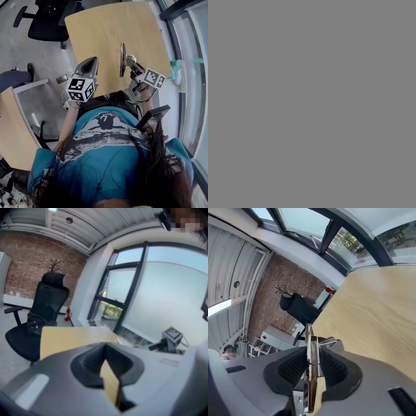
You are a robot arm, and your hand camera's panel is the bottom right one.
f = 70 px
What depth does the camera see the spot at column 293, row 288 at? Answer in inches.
About 94.6 in.
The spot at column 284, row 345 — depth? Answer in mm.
About 2670 mm.
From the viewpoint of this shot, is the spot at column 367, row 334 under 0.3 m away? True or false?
True.
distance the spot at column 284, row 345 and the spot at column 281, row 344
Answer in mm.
About 161 mm.
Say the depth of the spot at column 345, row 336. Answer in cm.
About 23.3 cm.
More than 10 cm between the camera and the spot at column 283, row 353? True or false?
False.
